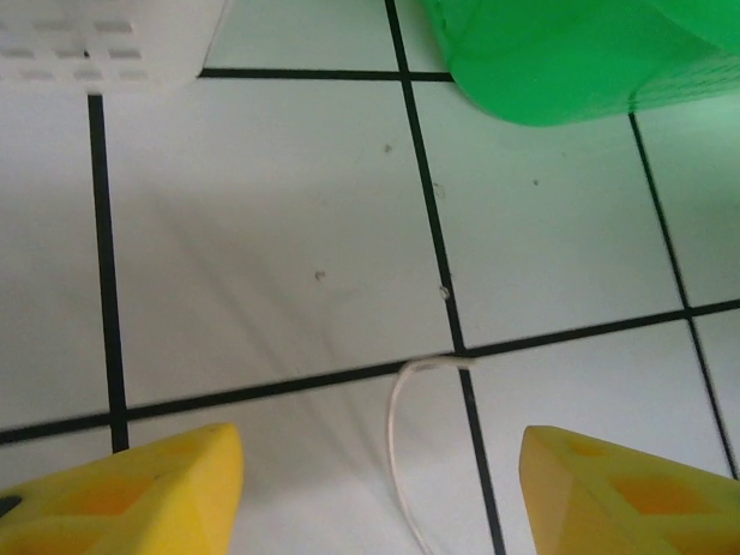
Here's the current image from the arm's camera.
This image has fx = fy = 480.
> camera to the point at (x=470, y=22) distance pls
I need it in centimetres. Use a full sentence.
The depth at the point at (x=470, y=22) is 14.3 cm.
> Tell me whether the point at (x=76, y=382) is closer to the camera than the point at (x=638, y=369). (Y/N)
Y
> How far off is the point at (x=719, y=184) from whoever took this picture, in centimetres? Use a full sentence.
The point at (x=719, y=184) appears at a camera distance of 20.1 cm.
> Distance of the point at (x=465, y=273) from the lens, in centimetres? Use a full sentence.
Along the camera's viewing axis, the point at (x=465, y=273) is 15.9 cm out.
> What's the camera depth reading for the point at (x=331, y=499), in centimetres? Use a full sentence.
From the look of it, the point at (x=331, y=499) is 13.3 cm from the camera.
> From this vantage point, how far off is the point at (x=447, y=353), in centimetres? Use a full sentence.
From the look of it, the point at (x=447, y=353) is 15.1 cm from the camera.
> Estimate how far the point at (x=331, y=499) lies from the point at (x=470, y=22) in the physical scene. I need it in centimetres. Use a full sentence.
The 3D distance between the point at (x=470, y=22) and the point at (x=331, y=499) comes to 14.6 cm.
